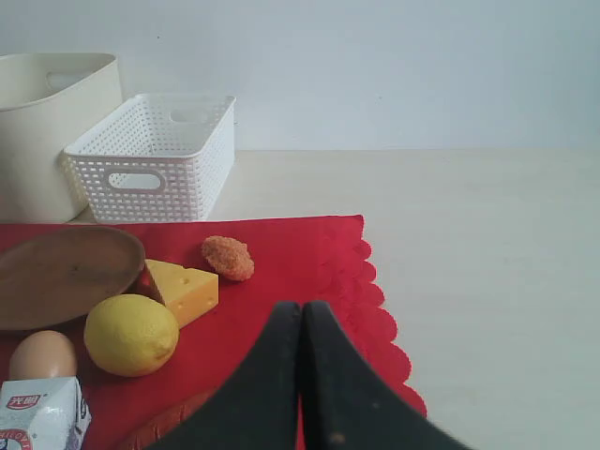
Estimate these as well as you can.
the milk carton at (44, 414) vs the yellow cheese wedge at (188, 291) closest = milk carton
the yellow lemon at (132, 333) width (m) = 0.06
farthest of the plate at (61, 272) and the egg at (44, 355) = plate
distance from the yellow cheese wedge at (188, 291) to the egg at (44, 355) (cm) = 11
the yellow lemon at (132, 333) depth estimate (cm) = 31
